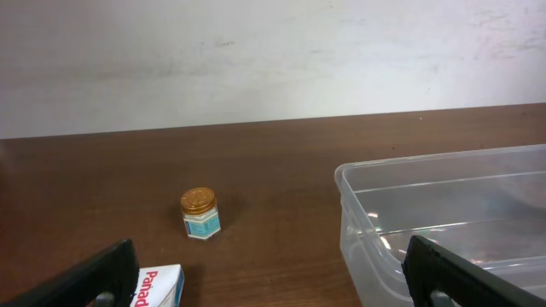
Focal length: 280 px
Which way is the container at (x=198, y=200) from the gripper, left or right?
left
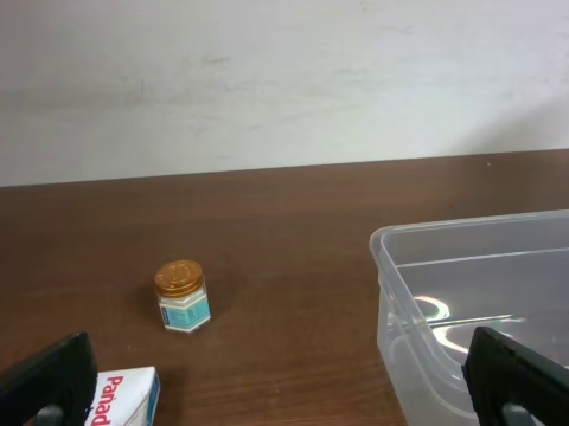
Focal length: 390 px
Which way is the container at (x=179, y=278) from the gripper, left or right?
left
